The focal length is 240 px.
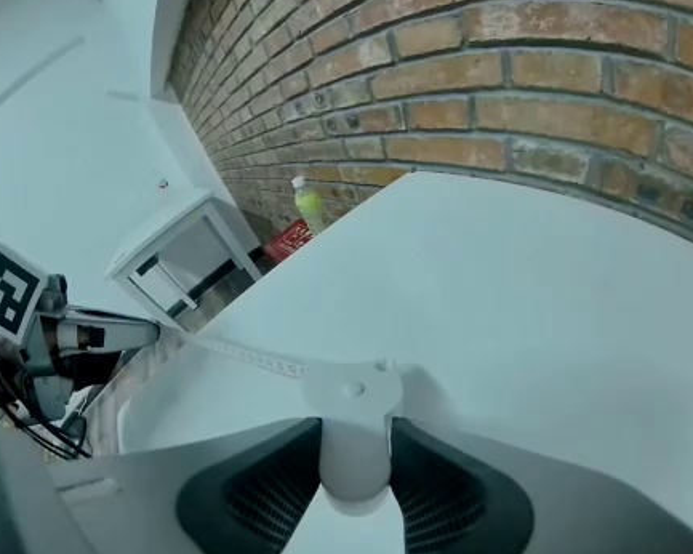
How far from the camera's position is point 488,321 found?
16.9cm

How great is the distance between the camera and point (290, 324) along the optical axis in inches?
9.36

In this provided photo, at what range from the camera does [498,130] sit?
10.91 inches

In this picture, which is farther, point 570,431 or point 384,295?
point 384,295

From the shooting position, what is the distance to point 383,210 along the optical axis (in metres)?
0.35

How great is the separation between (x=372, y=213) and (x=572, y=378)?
305mm

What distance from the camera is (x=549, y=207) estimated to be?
0.24 m

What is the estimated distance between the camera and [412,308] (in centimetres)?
20.4

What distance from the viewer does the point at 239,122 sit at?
2.730ft

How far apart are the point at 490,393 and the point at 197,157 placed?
1.92 meters

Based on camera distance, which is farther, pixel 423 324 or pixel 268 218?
pixel 268 218

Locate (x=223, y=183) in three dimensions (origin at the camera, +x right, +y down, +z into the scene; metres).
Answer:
(-0.865, -0.670, 1.588)

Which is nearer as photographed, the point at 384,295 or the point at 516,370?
the point at 516,370

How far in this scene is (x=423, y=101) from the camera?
33.3cm

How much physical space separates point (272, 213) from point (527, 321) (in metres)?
1.22

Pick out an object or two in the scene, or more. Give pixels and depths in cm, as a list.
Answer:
- white round tape measure [352, 412]: 9.5 cm

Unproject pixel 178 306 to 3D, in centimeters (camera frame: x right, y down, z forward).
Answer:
(-137.0, 21.3, 175.7)

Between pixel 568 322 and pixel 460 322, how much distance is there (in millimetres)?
88
